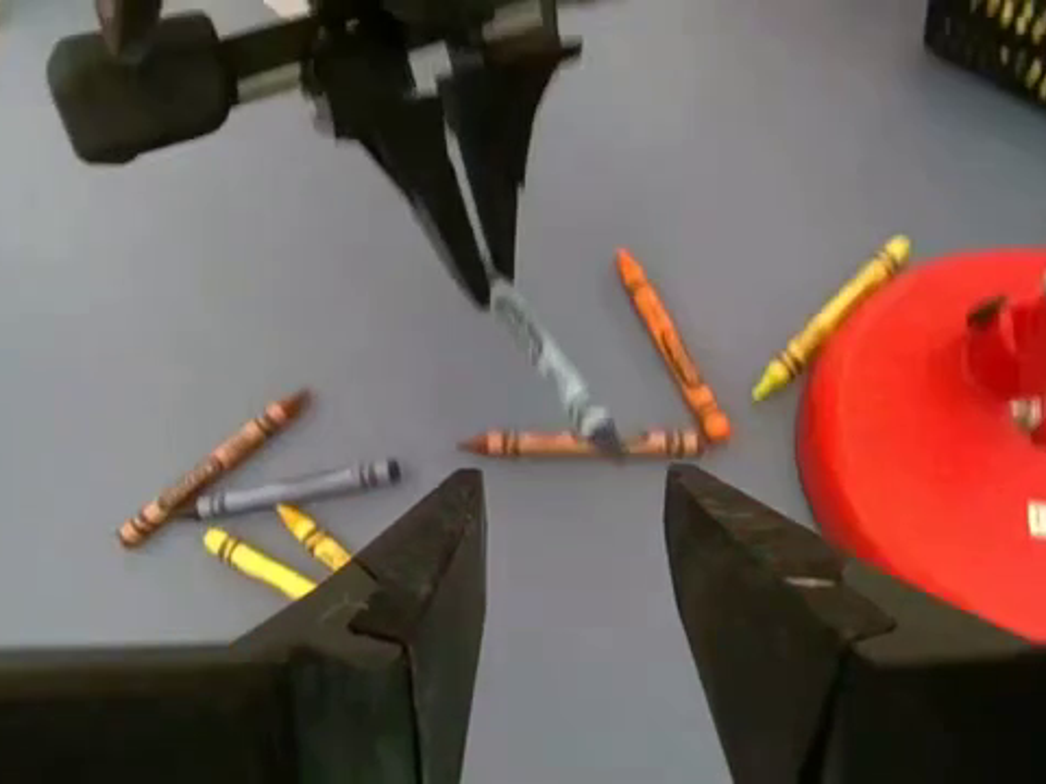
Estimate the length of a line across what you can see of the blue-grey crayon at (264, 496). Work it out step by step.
Physical size ≈ 8.8 cm
Endpoints: (183, 513), (399, 470)
Size in the image = √((399 − 183)² + (513 − 470)²) = 220 px
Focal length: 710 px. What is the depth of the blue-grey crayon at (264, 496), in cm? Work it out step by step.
Depth = focal length × physical size ÷ size in the image = 710 × 8.8 ÷ 220 = 28.4 cm
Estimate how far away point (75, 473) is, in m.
0.294
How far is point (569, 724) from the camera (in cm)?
22.9
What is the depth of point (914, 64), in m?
0.328
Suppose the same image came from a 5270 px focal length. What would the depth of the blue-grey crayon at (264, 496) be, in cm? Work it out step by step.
Depth = focal length × physical size ÷ size in the image = 5270 × 8.8 ÷ 220 = 210.8 cm
